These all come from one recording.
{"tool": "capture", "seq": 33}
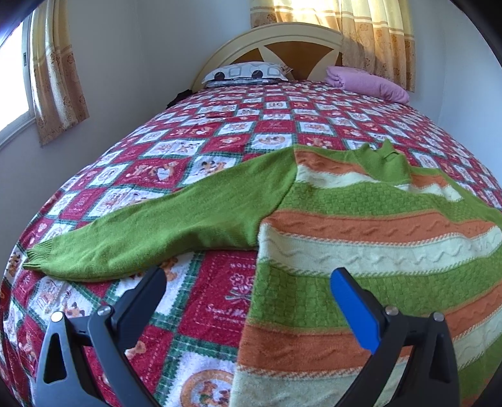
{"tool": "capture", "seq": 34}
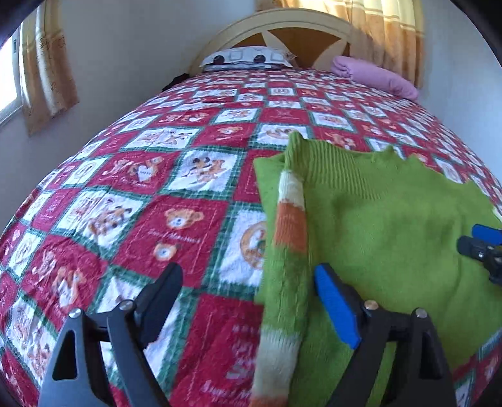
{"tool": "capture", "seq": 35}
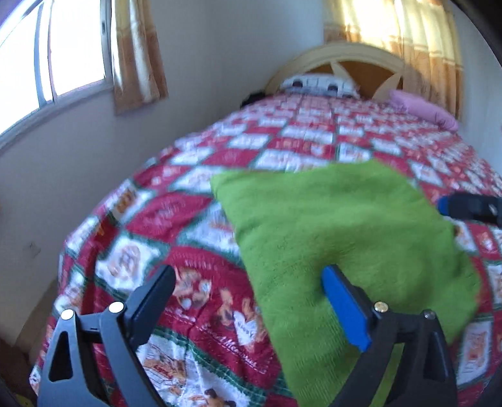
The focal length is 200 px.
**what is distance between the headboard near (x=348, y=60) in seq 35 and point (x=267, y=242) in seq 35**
185 centimeters

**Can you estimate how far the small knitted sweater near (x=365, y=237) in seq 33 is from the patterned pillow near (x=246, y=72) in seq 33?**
132 centimeters

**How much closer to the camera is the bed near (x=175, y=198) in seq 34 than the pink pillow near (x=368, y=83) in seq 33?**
69 centimeters

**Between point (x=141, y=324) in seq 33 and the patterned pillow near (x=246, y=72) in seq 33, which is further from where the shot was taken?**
the patterned pillow near (x=246, y=72) in seq 33

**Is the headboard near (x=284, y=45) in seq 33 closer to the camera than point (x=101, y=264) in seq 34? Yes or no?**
no

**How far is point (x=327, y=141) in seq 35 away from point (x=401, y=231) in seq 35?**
35 centimeters

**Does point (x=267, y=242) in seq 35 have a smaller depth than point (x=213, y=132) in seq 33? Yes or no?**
yes

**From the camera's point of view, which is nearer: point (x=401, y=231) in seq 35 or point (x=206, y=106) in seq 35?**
point (x=401, y=231) in seq 35

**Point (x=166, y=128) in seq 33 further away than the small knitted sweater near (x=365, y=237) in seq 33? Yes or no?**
yes

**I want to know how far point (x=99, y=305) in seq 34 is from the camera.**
11 centimeters

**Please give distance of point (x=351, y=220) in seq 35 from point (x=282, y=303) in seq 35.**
9 centimeters

